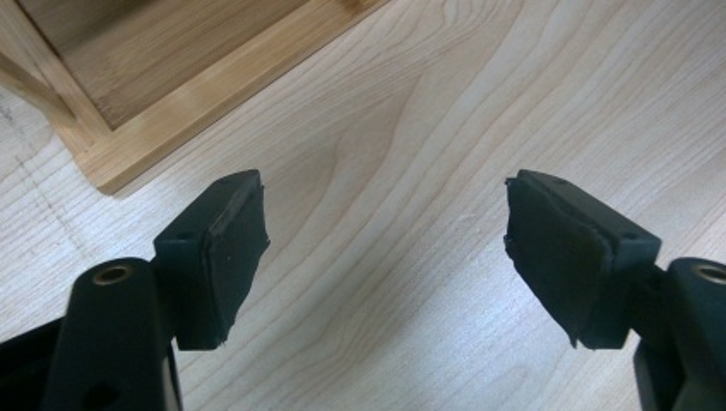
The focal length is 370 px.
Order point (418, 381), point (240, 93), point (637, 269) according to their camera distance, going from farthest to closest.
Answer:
point (240, 93) → point (418, 381) → point (637, 269)

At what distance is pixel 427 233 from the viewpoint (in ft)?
0.566

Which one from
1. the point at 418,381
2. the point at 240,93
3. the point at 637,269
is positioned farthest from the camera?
the point at 240,93

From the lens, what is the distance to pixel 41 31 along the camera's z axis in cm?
18.6

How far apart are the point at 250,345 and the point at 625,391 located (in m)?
0.162

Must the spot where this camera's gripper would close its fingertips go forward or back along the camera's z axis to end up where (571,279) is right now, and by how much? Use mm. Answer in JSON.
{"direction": "back", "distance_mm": 27}

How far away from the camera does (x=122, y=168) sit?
0.542 feet

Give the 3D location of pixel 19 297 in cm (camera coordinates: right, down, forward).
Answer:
(-14.8, 3.9, 15.9)

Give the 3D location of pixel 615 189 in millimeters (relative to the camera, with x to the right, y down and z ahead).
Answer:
(124, -8, 181)

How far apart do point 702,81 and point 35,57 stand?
0.342 m

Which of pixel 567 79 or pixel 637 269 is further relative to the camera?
pixel 567 79

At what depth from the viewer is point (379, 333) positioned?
0.527 feet

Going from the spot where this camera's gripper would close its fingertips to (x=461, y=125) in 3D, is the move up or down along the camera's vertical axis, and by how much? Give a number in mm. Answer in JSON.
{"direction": "up", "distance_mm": 36}

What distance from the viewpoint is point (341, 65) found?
193 mm

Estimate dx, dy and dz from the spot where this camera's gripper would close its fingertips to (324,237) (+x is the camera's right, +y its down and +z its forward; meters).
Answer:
(-0.022, 0.019, 0.063)

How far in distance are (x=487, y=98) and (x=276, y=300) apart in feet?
0.471

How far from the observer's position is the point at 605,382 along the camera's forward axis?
0.520ft

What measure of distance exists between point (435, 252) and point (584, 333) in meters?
0.094

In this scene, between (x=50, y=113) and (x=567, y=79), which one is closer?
(x=50, y=113)

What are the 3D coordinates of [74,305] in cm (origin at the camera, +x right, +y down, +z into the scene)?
(-4.9, 1.7, 6.3)

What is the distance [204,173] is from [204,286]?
115 millimetres

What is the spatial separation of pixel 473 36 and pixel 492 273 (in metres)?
0.127

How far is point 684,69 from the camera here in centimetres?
20.1

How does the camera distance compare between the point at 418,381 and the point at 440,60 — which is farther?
the point at 440,60

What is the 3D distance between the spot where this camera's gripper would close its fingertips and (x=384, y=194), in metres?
0.069

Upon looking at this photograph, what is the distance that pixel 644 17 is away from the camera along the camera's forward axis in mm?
209

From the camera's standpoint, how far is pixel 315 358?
157 millimetres
